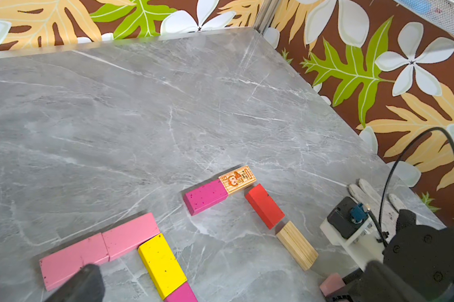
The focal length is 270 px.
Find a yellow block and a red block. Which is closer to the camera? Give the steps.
Yellow block: pixel (164, 268), depth ≈ 31.1 cm
Red block: pixel (258, 197), depth ≈ 41.8 cm
Compare the depths: 31.1 < 41.8
Closer to the camera: yellow block
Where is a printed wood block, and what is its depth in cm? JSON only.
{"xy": [303, 252], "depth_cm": 38.8}
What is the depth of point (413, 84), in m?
0.594
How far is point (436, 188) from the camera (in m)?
0.612
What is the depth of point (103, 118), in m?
0.420
